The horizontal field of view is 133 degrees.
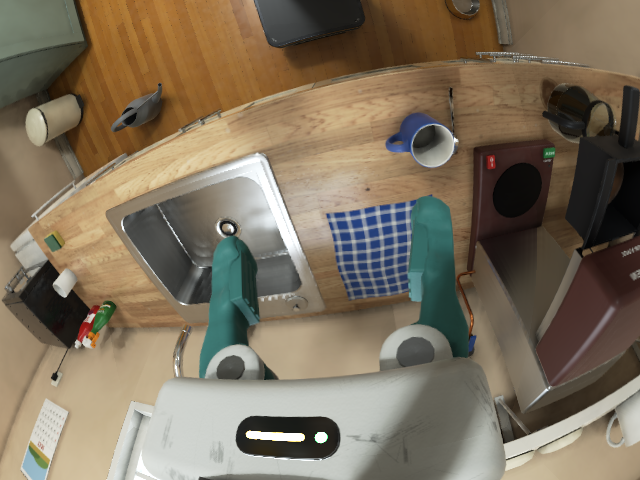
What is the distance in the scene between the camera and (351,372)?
2.158 ft

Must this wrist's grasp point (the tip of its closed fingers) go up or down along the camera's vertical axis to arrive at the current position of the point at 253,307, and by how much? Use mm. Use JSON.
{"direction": "down", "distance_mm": 27}

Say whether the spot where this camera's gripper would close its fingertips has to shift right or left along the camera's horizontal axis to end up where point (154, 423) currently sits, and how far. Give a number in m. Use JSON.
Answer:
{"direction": "left", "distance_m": 0.040}

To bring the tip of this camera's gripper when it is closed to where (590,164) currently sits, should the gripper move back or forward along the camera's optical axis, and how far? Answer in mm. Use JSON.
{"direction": "forward", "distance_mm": 86}

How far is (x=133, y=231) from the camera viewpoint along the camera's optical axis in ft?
2.305

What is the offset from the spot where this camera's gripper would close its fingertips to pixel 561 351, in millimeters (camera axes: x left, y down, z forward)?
(-333, 158, 136)

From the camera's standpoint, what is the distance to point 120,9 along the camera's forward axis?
0.868 meters

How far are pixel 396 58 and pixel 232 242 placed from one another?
1.392m

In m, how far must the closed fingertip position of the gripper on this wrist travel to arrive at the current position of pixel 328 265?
0.590

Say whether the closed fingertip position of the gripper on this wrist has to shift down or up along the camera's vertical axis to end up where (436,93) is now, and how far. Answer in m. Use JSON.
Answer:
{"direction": "up", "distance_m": 0.273}

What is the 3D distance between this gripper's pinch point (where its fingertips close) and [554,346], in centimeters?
40.3

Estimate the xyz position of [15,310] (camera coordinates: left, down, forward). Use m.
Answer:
(1.537, 0.356, 0.744)

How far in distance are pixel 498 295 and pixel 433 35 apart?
49.02 inches

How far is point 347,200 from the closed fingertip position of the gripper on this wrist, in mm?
479

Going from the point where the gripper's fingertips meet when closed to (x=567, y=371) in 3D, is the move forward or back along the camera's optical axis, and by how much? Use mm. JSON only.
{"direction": "forward", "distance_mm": 120}

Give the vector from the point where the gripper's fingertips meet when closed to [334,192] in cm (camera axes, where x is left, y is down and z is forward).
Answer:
(-2.7, -9.9, 45.8)

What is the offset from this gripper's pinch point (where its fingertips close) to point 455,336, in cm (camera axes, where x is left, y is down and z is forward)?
(-3.1, 2.7, -6.1)

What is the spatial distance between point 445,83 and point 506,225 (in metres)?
0.362

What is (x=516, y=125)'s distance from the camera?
0.451 m

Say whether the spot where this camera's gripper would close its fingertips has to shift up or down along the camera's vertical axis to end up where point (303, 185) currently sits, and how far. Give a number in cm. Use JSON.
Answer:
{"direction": "up", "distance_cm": 11.3}
